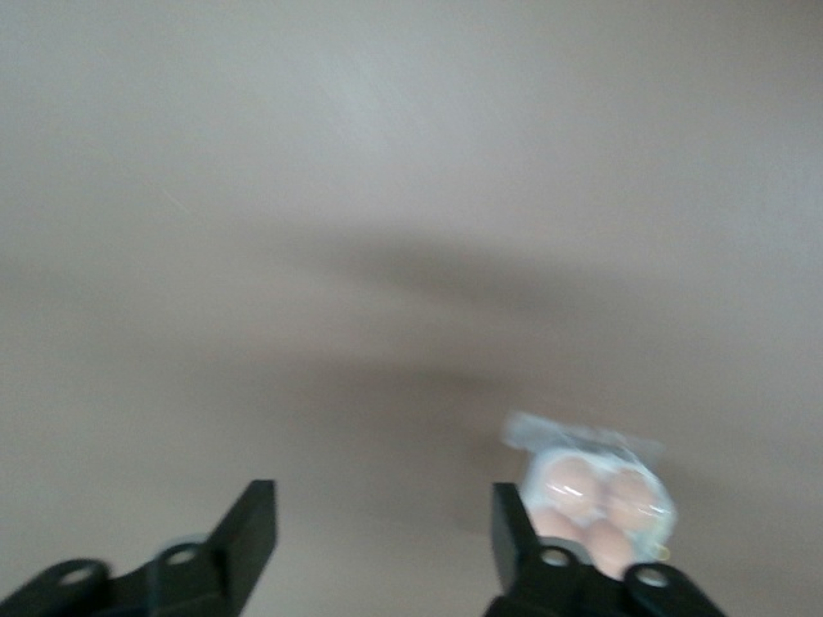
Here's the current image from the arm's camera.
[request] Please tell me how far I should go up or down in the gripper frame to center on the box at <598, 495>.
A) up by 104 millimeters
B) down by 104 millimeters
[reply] B) down by 104 millimeters
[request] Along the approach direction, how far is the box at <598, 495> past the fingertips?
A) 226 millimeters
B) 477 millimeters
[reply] A) 226 millimeters
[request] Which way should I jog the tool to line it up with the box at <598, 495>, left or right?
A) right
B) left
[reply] A) right
